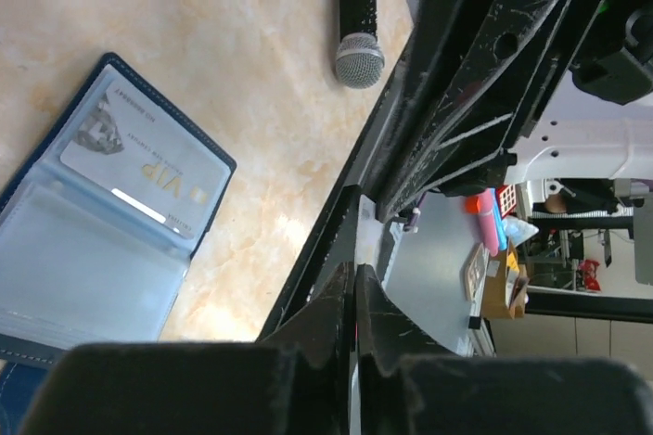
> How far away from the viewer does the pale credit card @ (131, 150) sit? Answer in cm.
21.9 cm
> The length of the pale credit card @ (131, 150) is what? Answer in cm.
8.7 cm
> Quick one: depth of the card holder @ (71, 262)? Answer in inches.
7.6 in
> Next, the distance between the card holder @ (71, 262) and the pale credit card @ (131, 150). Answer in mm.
66 mm
